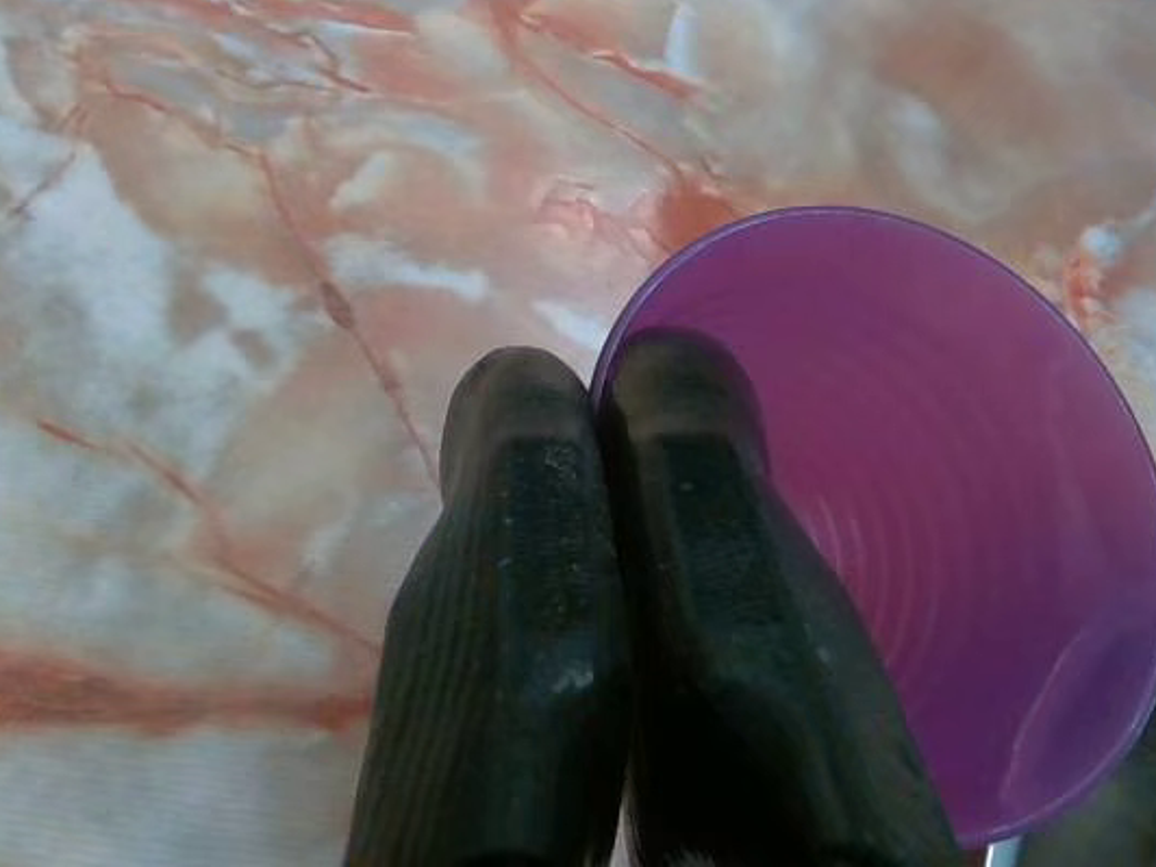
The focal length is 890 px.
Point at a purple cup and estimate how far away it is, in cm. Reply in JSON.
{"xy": [961, 455], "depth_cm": 13.0}
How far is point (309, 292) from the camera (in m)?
0.194
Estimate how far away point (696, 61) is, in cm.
25.3
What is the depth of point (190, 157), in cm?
20.5
